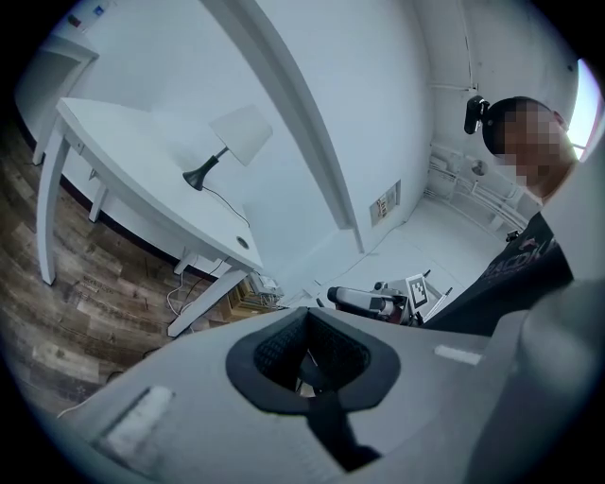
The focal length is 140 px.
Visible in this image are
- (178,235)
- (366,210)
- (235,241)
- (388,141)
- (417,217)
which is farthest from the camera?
(417,217)

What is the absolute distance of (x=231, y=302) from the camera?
1053mm

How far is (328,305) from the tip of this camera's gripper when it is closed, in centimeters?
194.9

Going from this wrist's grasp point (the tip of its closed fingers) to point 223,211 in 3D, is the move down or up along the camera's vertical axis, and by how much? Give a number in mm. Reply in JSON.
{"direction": "up", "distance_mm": 169}

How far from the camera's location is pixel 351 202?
47.51 inches

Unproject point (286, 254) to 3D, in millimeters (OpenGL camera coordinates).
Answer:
(-170, -162, -1413)

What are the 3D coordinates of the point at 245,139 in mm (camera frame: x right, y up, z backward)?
(-195, 329, -400)

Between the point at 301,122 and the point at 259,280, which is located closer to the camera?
the point at 301,122

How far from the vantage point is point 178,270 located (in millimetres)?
857

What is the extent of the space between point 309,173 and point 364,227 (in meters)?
0.905

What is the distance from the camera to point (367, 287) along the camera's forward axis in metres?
1.771

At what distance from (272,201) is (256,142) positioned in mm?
586

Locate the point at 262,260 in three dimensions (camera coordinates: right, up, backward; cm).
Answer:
(-39.1, -20.6, -130.7)

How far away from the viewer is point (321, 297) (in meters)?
1.910

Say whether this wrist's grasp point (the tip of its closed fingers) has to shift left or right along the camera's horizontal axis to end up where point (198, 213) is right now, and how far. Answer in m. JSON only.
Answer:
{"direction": "left", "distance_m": 0.325}

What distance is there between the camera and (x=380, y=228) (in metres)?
1.776

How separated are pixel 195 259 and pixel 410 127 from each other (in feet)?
7.509

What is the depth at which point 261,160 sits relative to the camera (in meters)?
0.806

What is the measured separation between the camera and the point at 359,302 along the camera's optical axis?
0.668 feet

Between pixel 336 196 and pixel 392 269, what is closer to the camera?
pixel 336 196

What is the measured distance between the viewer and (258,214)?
1021 mm

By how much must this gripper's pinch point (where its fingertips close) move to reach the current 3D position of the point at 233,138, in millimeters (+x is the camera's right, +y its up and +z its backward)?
(-234, 373, -264)

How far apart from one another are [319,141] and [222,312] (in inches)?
59.47

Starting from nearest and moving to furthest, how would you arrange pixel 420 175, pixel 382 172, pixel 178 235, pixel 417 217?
1. pixel 178 235
2. pixel 382 172
3. pixel 420 175
4. pixel 417 217

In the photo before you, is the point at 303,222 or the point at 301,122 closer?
the point at 301,122

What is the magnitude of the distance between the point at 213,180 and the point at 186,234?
0.569 m

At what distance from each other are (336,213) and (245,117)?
1155 millimetres
